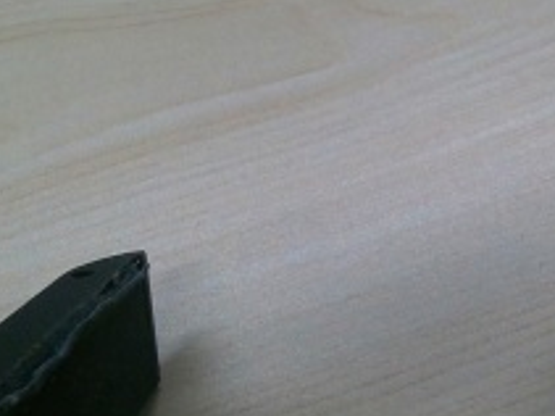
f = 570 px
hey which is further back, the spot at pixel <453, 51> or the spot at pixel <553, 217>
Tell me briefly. Looks like the spot at pixel <453, 51>.
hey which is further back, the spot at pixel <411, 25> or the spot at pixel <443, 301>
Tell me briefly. Looks like the spot at pixel <411, 25>.
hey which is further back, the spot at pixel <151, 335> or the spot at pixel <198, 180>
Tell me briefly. Looks like the spot at pixel <198, 180>.
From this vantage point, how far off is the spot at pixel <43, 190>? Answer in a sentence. The spot at pixel <43, 190> sits about 12.7 centimeters away.
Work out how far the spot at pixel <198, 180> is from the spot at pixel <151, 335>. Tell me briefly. Roughly 3.9 centimeters in a straight line.
